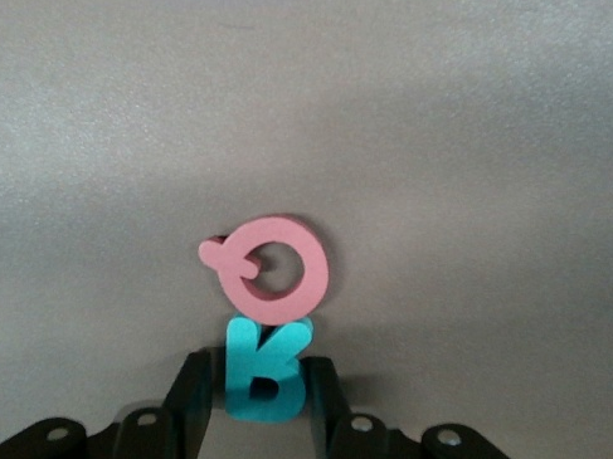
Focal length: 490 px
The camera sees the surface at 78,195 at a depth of 0.15 m.
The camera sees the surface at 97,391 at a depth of 0.16 m.
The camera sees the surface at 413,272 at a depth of 0.15 m.
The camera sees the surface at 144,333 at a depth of 0.15 m.
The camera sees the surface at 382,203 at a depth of 0.14 m.
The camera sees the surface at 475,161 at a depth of 0.14 m.
